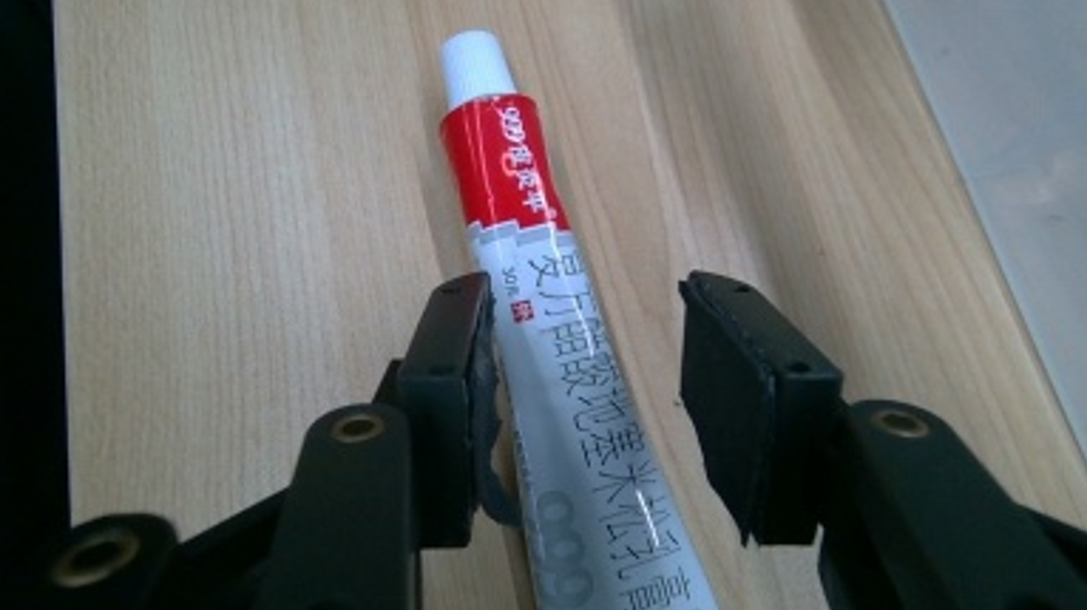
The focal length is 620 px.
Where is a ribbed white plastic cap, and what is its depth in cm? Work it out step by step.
Pixel: (478, 78)
Edges: (443, 74), (503, 58)
Apparent span = √((503 - 443)² + (74 - 58)²) = 62 px
True span ≈ 1.3 cm
Depth = focal length × true span / apparent span = 620 × 1.3 / 62 = 13.0 cm
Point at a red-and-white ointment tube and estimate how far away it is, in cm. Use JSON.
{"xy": [617, 568], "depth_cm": 10.1}
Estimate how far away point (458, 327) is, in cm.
8.0
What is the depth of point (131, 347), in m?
0.12
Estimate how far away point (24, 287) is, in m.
0.13
